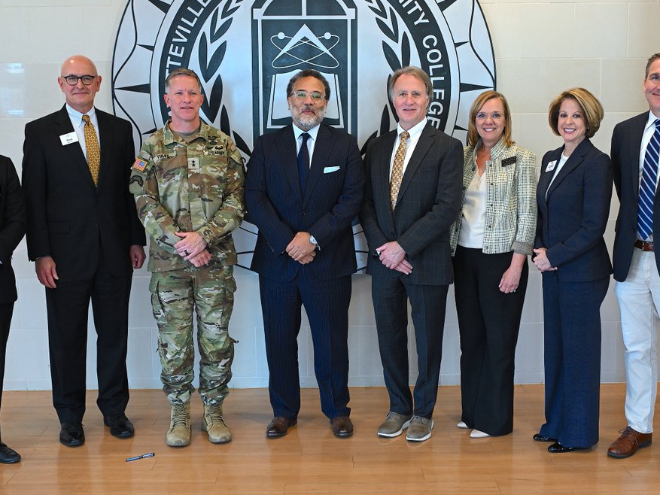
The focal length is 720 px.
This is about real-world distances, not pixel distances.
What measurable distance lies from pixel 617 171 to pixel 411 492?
1.81 metres

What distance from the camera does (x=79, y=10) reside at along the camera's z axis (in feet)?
13.9

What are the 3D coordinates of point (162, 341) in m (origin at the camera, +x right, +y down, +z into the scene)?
(-0.85, 0.48, 3.65)

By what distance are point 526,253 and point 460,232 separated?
347 mm

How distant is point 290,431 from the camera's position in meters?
3.79

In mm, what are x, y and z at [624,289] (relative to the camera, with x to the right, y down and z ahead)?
(1400, 199, 3434)

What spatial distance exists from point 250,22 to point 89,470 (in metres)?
2.61

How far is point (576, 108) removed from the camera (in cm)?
332

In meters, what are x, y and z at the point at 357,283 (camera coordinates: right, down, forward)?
(0.17, 0.22, 4.49)

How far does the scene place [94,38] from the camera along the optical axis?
168 inches

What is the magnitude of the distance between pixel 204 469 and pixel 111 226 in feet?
4.20

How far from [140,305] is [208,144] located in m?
1.40

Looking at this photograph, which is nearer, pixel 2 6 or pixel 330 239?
pixel 330 239

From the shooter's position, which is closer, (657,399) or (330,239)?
(330,239)

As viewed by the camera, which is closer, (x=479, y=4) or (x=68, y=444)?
(x=68, y=444)

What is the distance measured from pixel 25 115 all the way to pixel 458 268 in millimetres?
2730

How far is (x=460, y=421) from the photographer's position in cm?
390

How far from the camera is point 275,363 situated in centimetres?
378

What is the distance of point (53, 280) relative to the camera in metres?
3.58

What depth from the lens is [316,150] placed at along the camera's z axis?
3636 millimetres

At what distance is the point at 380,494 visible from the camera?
304 centimetres
